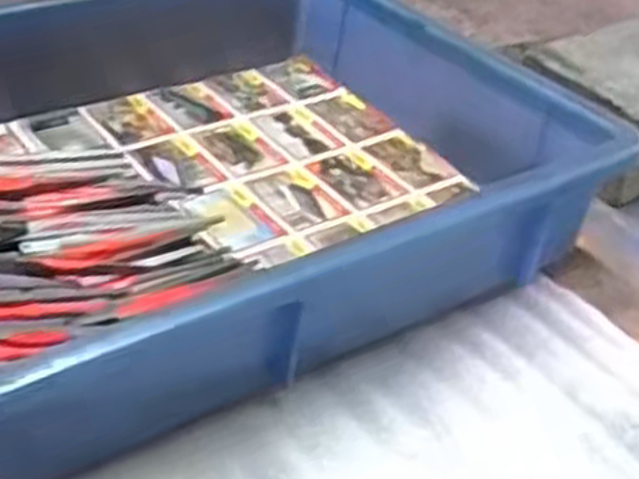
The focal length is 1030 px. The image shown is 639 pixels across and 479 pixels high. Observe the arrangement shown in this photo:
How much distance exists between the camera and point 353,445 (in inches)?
17.18

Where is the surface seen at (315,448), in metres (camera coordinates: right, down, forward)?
(-0.002, 0.087, 0.432)

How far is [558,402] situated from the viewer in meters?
0.476

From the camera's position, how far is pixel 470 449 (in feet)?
1.451

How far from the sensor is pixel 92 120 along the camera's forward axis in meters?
0.617

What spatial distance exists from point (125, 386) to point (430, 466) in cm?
13.4

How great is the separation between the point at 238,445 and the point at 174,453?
27mm

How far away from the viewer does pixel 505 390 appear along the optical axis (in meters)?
0.476

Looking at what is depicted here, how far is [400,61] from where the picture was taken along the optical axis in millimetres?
660

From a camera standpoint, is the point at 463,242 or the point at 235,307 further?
the point at 463,242

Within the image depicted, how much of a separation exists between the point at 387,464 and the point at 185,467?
8.3 cm

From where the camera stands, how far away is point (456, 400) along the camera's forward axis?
46.5cm

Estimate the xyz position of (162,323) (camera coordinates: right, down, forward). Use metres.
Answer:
(-0.057, 0.030, 0.369)

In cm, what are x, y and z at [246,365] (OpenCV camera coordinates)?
(-3.0, 5.1, 41.6)

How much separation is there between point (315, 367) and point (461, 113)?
9.14 inches

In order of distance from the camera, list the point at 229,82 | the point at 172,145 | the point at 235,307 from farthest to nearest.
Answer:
the point at 229,82 > the point at 172,145 > the point at 235,307

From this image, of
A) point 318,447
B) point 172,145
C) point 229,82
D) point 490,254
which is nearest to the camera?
point 318,447

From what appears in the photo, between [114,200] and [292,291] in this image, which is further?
[114,200]

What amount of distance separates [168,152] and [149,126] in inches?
1.31

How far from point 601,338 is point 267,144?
228 mm

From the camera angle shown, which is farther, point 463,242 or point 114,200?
point 114,200

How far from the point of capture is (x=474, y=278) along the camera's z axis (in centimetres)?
50.3

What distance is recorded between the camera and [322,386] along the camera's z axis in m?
0.463
